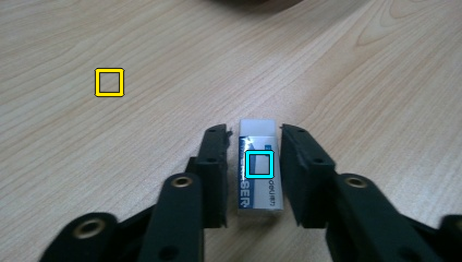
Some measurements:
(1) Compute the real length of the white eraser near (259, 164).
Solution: around 3.7 centimeters
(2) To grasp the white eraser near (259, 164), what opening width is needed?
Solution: Close to 1.5 centimeters.
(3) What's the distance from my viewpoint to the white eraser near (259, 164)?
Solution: 9.0 centimeters.
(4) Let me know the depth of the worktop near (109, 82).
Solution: 14.0 centimeters or so.
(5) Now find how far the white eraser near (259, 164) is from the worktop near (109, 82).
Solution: I'd say 10.6 centimeters.
